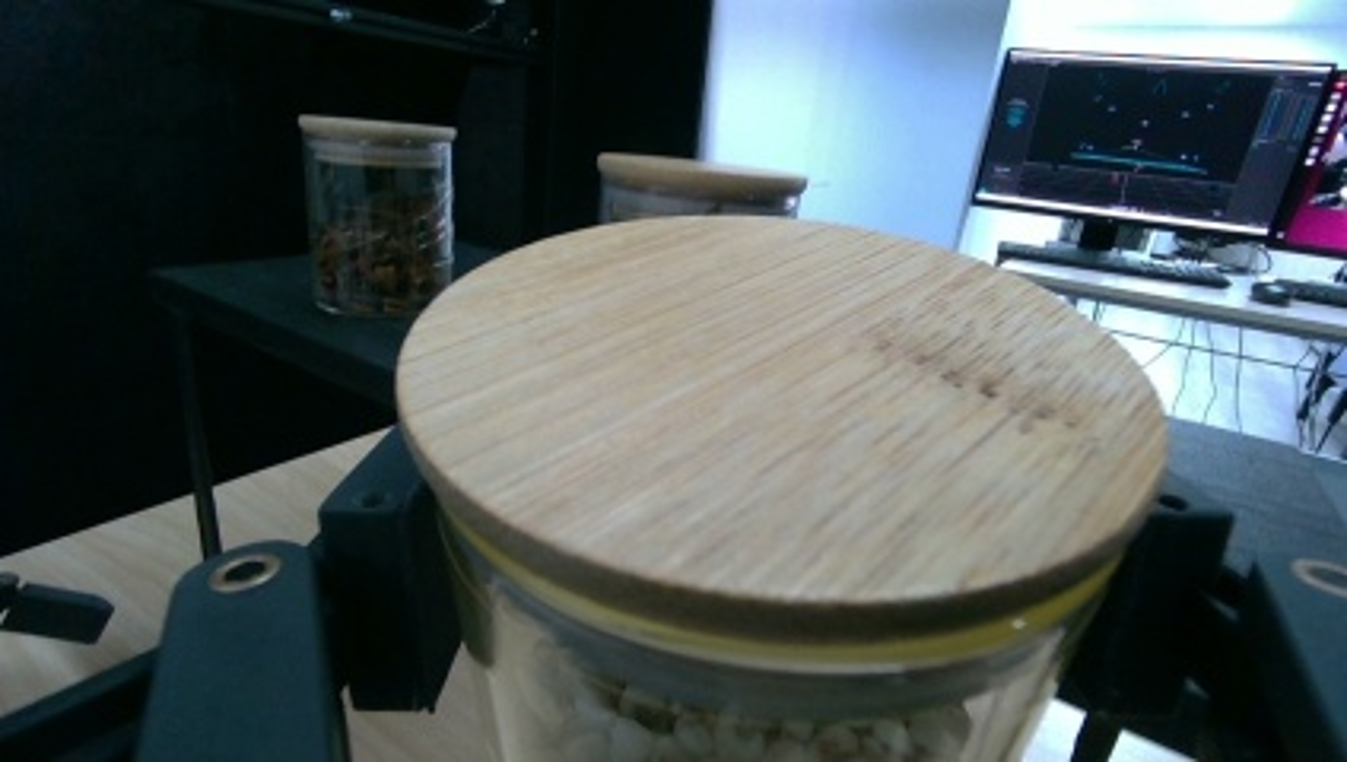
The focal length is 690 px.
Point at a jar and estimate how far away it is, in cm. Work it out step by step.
Position in the image: (376, 163)
Endpoints: (376, 122), (376, 312)
Size in the image = 312 - 122 = 190 px
True size: about 8.3 cm
Distance from the camera = focal length * true size / size in the image = 690 * 8.3 / 190 = 30.1 cm
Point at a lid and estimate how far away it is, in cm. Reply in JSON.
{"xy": [773, 423], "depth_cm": 6.1}
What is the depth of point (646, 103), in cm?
163.2
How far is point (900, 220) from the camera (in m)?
1.720
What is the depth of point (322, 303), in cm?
32.1
